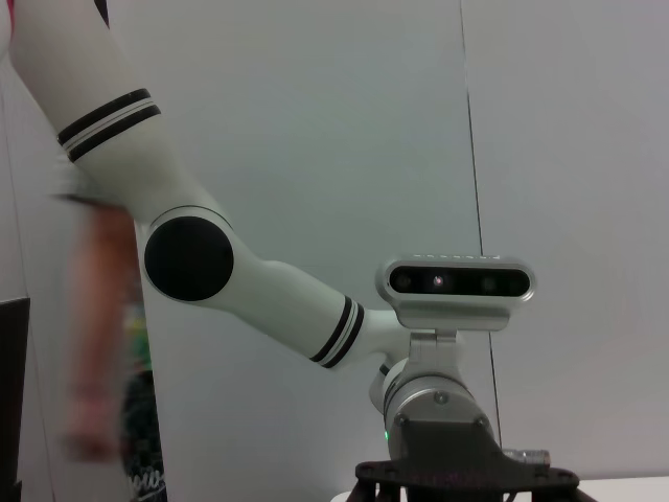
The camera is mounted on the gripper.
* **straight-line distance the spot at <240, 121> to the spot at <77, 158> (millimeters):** 327
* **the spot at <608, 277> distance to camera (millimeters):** 708
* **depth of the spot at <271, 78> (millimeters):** 725
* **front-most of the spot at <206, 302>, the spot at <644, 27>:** spot at <206, 302>
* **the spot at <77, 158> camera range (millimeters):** 419
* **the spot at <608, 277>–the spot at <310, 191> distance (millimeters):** 347
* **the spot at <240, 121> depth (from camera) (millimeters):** 728
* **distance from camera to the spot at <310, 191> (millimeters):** 730
